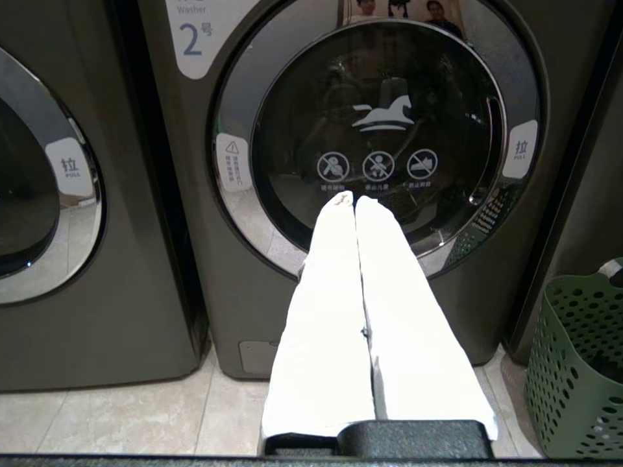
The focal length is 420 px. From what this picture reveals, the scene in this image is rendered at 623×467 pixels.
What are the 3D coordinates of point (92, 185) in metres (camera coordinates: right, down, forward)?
(-0.361, -0.080, 0.706)

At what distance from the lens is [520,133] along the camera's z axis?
0.683 metres

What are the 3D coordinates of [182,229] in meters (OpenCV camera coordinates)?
(-0.258, -0.007, 0.855)

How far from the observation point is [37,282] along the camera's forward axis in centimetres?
79.9

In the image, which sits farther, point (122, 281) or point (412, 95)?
point (122, 281)

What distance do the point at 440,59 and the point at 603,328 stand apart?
0.681 metres

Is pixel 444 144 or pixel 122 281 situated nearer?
pixel 444 144

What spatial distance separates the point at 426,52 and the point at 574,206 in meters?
0.418

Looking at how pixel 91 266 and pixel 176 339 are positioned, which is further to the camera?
pixel 176 339

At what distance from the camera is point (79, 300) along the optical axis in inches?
33.14

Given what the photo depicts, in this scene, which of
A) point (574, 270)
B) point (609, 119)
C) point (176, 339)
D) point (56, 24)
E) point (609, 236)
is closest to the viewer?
point (56, 24)

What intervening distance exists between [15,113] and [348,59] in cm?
49.8

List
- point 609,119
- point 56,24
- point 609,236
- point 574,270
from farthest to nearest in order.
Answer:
point 574,270, point 609,236, point 609,119, point 56,24

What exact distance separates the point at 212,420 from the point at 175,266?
35.5 cm

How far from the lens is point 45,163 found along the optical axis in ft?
2.234

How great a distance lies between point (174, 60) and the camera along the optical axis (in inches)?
23.53

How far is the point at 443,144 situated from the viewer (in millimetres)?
693

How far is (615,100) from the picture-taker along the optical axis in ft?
2.182

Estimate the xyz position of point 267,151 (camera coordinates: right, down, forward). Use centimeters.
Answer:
(-7.0, -13.0, 68.0)

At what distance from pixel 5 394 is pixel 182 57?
914 mm

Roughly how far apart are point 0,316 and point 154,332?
0.977 ft

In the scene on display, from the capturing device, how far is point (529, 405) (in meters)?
0.897

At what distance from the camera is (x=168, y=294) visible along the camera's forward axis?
875 mm
